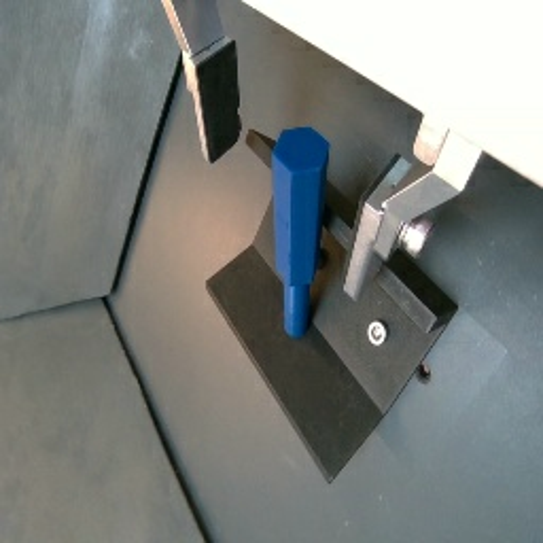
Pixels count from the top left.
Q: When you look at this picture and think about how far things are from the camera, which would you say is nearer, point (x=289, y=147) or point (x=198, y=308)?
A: Point (x=289, y=147)
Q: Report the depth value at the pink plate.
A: Not in this picture
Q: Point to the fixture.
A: (x=340, y=376)
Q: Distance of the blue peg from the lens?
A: 5.4 inches
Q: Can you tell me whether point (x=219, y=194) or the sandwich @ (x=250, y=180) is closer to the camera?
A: Not in this picture
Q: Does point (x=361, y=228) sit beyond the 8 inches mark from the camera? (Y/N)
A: N
